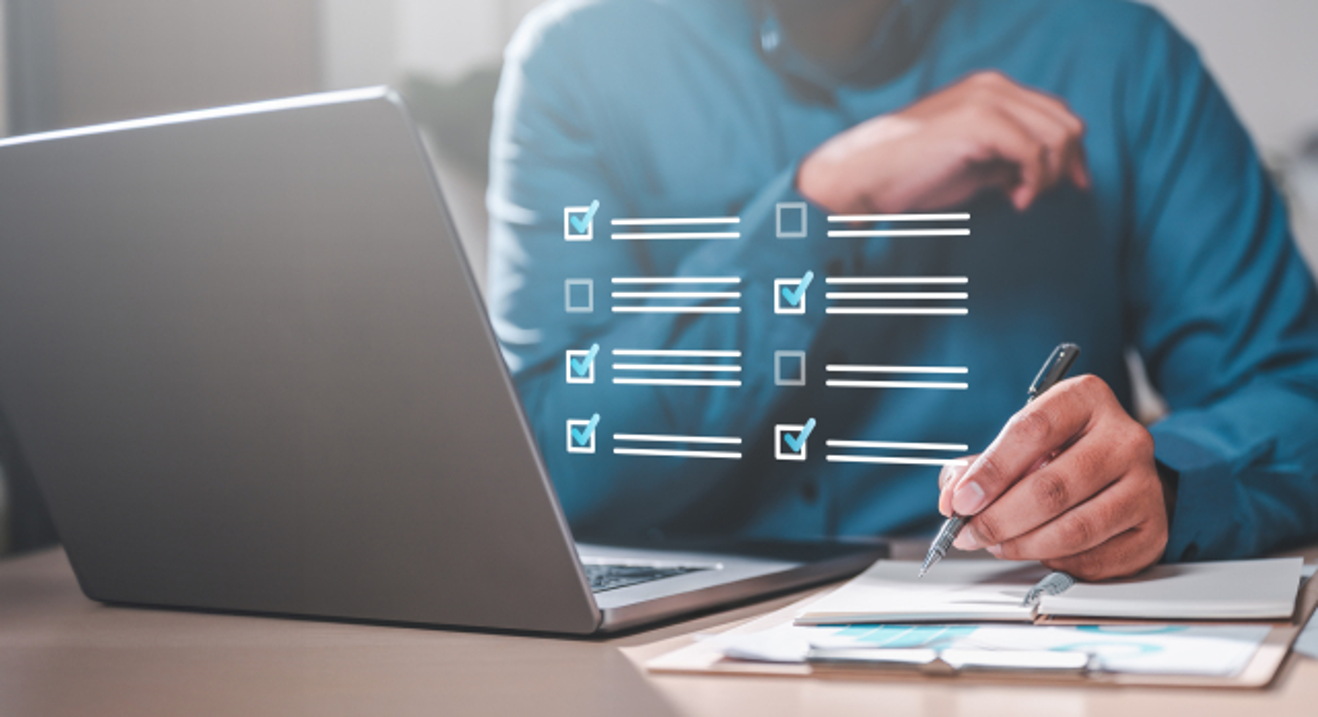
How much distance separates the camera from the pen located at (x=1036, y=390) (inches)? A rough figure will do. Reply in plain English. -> Seen from the camera, the pen located at (x=1036, y=390) lies at a depth of 37 inches.
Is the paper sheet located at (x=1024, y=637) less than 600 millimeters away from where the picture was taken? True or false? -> false
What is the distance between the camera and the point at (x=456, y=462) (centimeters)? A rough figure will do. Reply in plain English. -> The z-distance from the camera to the point at (x=456, y=462) is 79 centimeters.
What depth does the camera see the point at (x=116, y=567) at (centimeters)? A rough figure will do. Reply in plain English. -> The camera sees the point at (x=116, y=567) at a depth of 92 centimeters.
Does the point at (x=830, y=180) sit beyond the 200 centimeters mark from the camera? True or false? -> false
